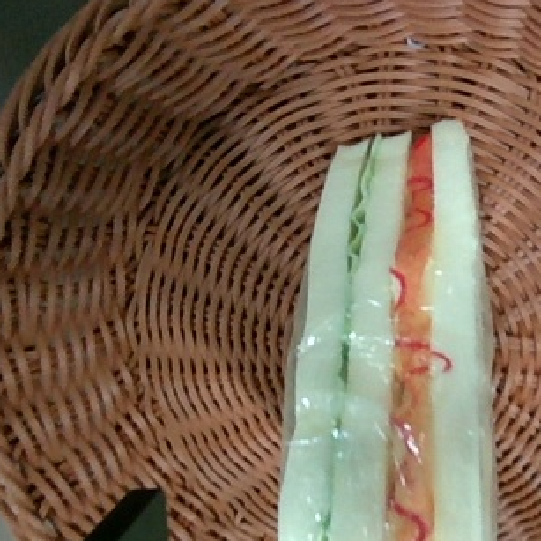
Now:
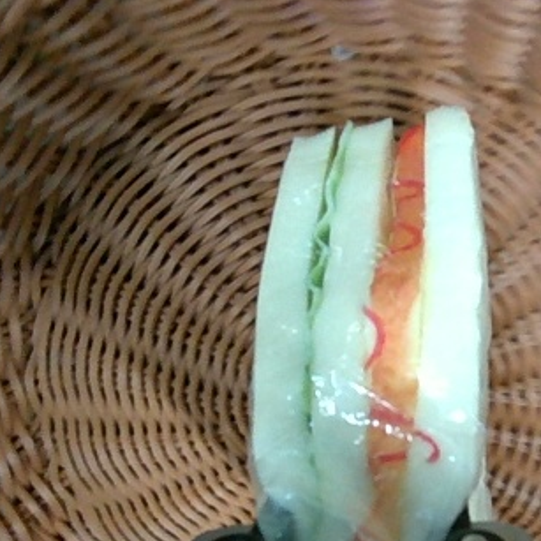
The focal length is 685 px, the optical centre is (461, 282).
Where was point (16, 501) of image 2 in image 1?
[117, 426]
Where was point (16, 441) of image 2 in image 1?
[118, 375]
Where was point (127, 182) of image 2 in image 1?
[223, 151]
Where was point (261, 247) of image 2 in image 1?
hidden
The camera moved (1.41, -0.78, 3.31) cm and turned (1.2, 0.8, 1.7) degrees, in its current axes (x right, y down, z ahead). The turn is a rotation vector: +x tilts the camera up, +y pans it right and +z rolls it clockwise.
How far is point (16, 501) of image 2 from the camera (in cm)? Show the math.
In image 1: (117, 426)
Lens distortion: small
Without the rotation = (117, 426) rotated by (-1.2, -0.8, -1.7) degrees = (108, 453)
Shift in x = 108 - 16 = 92 px
Pixels from centre = 108 - 461 = -353 px
Depth = (focal length * move right - pixels from centre * move ahead) / shift = (685 * 1.41 - (-353) * 3.31) / 92 = (965.85 - (-1168.43)) / 92 = 2134.28 / 92 = 23.2 cm
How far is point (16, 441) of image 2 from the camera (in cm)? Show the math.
In image 1: (118, 375)
Lens distortion: small
Without the rotation = (118, 375) rotated by (-1.2, -0.8, -1.7) degrees = (108, 401)
Shift in x = 108 - 16 = 92 px
Pixels from centre = 108 - 461 = -353 px
Depth = (focal length * move right - pixels from centre * move ahead) / shift = (685 * 1.41 - (-353) * 3.31) / 92 = (965.85 - (-1168.43)) / 92 = 2134.28 / 92 = 23.2 cm
